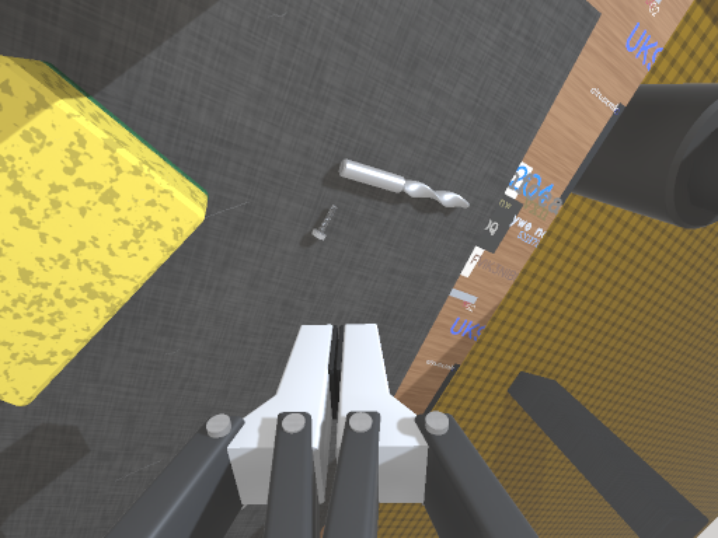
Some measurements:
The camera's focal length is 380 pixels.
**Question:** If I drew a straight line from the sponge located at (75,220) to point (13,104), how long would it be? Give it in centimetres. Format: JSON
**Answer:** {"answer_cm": 3.8}

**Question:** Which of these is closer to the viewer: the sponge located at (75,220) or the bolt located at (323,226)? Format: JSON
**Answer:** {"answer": "sponge"}

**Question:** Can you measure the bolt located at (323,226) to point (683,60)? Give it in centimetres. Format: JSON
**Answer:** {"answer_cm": 157.3}

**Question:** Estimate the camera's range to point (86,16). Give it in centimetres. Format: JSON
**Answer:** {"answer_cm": 14.0}

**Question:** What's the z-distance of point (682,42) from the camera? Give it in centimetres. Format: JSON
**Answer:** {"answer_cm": 117.0}

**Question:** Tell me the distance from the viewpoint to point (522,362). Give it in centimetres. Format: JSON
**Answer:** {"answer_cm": 158.1}

